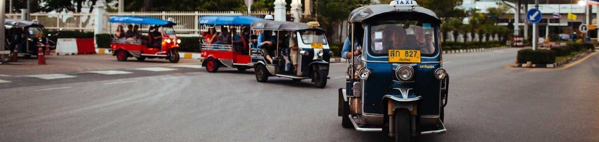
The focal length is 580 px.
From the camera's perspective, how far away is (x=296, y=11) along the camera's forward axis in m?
27.6

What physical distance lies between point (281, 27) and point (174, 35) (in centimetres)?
904

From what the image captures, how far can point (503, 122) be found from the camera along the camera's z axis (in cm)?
838

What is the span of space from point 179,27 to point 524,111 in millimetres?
22548

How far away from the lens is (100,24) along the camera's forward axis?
3094cm

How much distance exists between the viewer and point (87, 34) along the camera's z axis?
1233 inches

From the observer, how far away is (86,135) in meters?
6.93

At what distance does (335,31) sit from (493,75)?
12593 millimetres

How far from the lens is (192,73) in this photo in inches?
674

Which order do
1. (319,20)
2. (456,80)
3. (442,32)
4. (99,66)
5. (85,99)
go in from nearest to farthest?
(85,99) < (456,80) < (99,66) < (319,20) < (442,32)

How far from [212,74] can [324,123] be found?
950cm

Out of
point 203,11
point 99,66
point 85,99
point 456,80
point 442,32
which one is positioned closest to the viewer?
point 85,99

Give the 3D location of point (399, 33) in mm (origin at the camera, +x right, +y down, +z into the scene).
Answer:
(1107, -417, 6461)

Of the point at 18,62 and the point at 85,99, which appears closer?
the point at 85,99

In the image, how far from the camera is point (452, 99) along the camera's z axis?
37.0 ft

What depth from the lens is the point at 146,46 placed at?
22.2 metres

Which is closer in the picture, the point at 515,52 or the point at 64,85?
the point at 64,85

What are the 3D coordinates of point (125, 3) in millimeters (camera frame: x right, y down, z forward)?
(-12409, -4836, 41688)

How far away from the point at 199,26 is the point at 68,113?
67.2ft

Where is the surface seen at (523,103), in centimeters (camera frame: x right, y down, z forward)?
(412, 60, 1072)

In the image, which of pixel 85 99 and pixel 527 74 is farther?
pixel 527 74

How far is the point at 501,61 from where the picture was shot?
27156 mm

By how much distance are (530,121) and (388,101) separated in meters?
3.50
